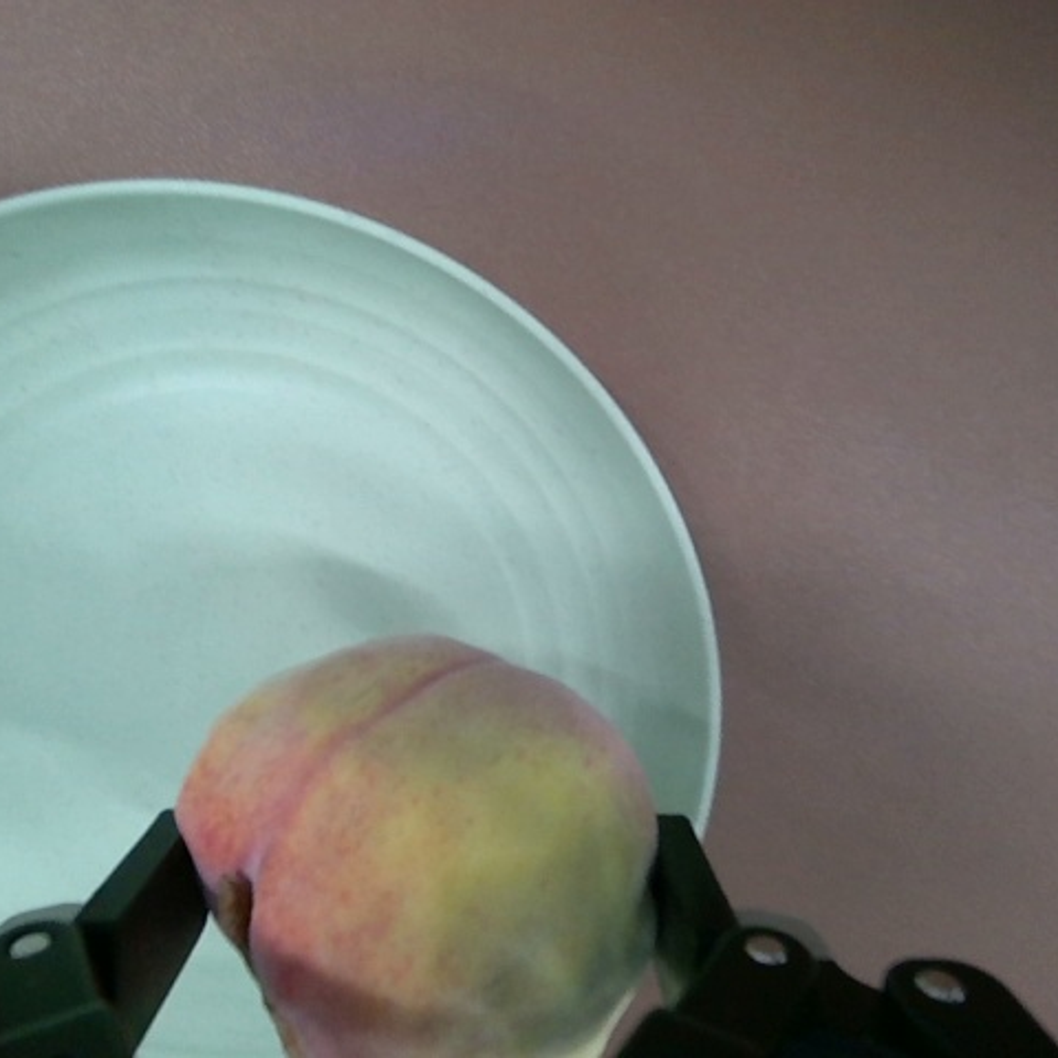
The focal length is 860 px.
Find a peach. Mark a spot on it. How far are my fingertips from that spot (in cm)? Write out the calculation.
Where the fingertips would meet: pixel (432, 843), depth: about 16.4 cm
Peach: pixel (417, 825), depth: about 12.0 cm
Forward = object depth - fingertip depth = 12.0 - 16.4 = -4.4 cm
Right of the fingertips: about 0.1 cm
Down from the fingertips: about -1.8 cm
Distance = sqrt(forward^2 + right^2 + down^2) = sqrt((-4.4)^2 + 0.1^2 + (-1.8)^2) = 4.8 cm
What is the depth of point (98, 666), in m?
0.200
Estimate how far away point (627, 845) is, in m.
0.131
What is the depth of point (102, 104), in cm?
18.4
